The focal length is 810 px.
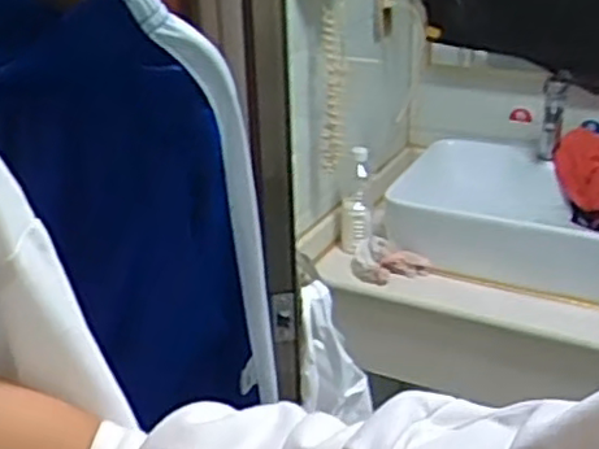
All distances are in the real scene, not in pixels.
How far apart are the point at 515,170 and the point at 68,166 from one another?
1.40m

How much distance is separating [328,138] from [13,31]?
1.10 m

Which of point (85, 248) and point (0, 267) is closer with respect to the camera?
point (0, 267)

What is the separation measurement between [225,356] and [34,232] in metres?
0.22

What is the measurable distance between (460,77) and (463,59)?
6.2cm

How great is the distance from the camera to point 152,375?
48.9cm

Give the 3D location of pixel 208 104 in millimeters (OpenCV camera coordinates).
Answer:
(-49, -65, 437)

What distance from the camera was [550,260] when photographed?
4.855ft

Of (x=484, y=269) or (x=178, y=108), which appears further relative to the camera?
(x=484, y=269)

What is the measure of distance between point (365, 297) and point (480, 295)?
0.702ft

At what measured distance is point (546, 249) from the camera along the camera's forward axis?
4.865ft

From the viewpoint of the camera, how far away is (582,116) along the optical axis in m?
1.89

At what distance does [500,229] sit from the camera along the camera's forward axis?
1.53 metres

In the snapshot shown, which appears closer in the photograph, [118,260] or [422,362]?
[118,260]

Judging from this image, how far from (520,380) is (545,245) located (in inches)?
9.88

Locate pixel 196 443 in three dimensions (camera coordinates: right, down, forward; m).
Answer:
(-0.035, 0.075, 0.276)

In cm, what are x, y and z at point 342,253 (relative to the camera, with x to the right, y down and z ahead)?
(8.7, 5.9, 163.4)

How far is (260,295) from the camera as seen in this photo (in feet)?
1.68

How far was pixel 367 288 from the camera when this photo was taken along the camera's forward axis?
1.53 m

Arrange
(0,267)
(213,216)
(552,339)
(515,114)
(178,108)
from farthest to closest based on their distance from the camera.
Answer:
(515,114), (552,339), (213,216), (178,108), (0,267)

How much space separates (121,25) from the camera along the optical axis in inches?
16.50

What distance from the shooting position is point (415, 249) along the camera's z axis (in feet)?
5.09

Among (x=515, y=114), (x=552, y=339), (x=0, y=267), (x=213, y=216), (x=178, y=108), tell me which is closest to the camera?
(x=0, y=267)
